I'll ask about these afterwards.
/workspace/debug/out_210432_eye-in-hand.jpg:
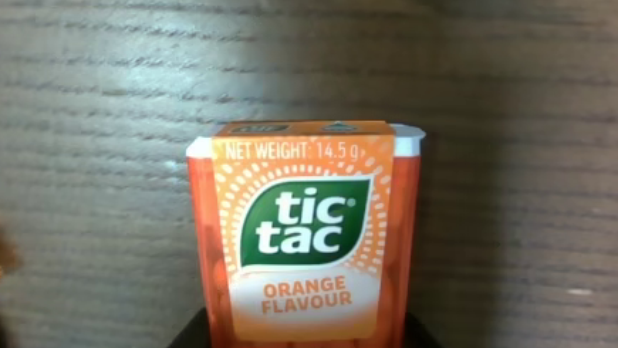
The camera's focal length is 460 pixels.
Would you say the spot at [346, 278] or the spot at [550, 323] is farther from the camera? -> The spot at [550, 323]
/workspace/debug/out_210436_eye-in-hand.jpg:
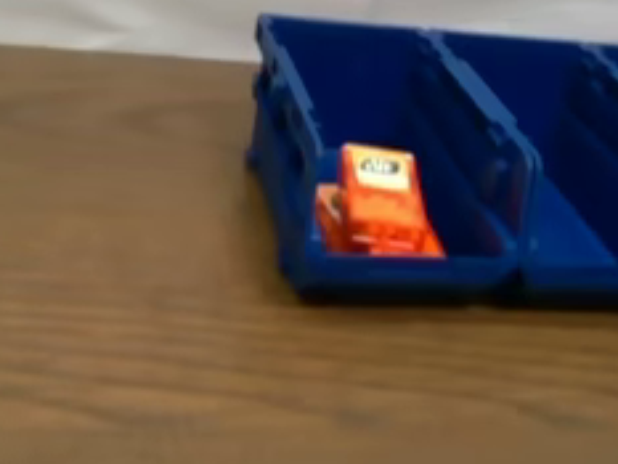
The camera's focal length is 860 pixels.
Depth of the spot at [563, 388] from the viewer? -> About 38.6 centimetres
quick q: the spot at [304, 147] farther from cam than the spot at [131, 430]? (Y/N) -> Y
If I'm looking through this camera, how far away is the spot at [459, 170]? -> About 43.7 centimetres
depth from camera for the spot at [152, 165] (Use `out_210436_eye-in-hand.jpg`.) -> About 48.1 centimetres
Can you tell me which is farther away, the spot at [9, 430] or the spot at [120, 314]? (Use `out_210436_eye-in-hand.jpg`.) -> The spot at [120, 314]
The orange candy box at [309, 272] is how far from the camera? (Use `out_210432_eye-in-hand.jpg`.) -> About 7.2 centimetres
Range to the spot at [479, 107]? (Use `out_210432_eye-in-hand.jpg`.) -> About 8.7 centimetres
